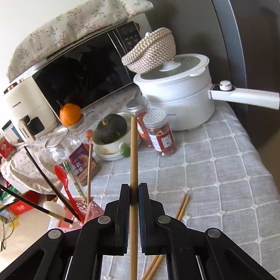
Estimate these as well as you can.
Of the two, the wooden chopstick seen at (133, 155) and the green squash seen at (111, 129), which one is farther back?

green squash

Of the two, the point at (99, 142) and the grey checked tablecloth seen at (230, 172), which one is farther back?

point at (99, 142)

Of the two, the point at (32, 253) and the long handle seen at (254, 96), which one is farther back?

long handle seen at (254, 96)

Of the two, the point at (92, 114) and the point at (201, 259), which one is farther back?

point at (92, 114)

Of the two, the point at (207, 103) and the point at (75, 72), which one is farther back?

point at (75, 72)

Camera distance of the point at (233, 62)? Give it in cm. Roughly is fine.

41

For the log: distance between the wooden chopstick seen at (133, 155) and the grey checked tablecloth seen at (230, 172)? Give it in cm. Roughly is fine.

28

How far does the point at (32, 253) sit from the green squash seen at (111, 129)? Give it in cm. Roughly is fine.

42

